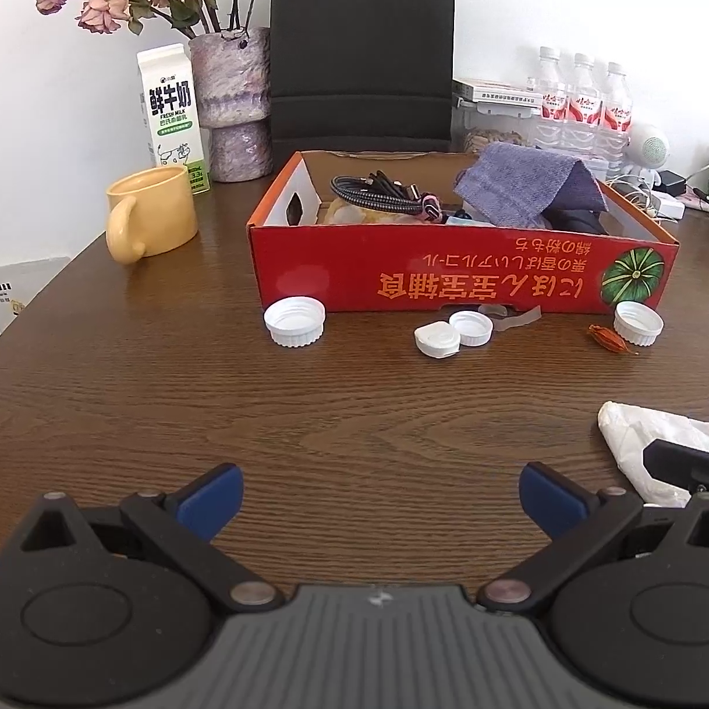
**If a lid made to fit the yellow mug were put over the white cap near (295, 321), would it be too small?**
no

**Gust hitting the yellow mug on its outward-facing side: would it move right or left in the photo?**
right

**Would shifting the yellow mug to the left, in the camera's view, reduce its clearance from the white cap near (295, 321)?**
no

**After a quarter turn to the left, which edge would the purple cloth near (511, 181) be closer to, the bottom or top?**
top

